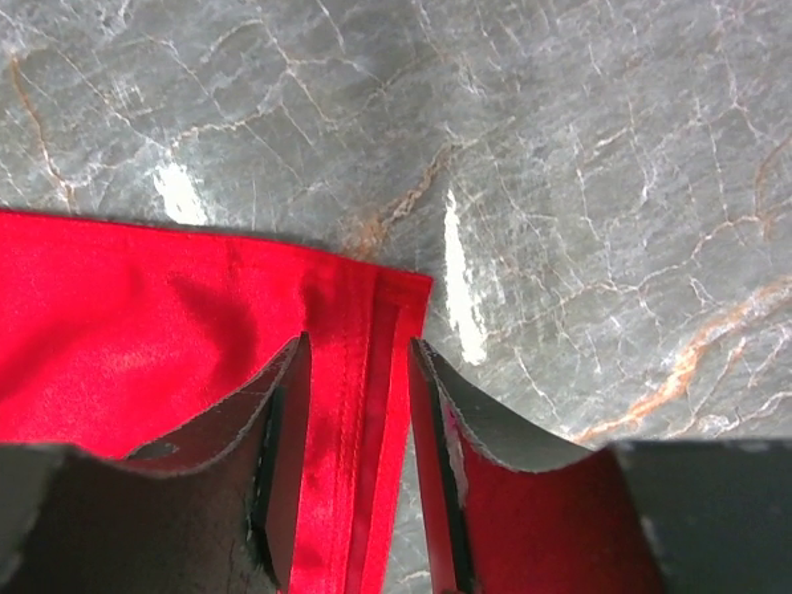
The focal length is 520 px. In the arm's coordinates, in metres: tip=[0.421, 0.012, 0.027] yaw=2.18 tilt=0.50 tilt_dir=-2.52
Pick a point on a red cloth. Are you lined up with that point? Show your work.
Red cloth: pixel (94, 334)
Going straight down, the gripper lands at: (358, 332)
Error right in the picture: about -0.082 m
Error up in the picture: about 0.000 m
Picture right, in the arm's axes = (cos(yaw), sin(yaw)) = (cos(2.18), sin(2.18)) = (-0.572, 0.820)
Picture up, in the arm's axes = (-sin(yaw), cos(yaw)) = (-0.820, -0.572)
Move = error right * picture right + error up * picture up = -0.082 * (-0.572, 0.820) + 0.000 * (-0.820, -0.572) = (0.047, -0.067) m
New position = tip + move = (0.421, 0.012) + (0.047, -0.067) = (0.468, -0.055) m
Distance to move = sqrt(0.047^2 + (-0.067)^2) = 0.082 m
Lined up (within 0.02 m)? 0.082 >= 0.02, so no
